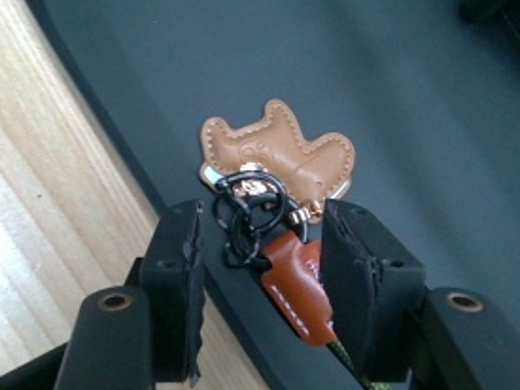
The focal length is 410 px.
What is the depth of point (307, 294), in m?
0.132
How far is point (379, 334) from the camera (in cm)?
7.1
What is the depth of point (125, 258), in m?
0.152
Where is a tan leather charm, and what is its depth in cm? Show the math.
Pixel: (292, 281)
Opposite edges: (285, 233), (305, 340)
Apparent span = √((305 - 285)² + (340 - 233)²) = 109 px
True span ≈ 3.7 cm
Depth = focal length · true span / apparent span = 410 · 3.7 / 109 = 13.9 cm
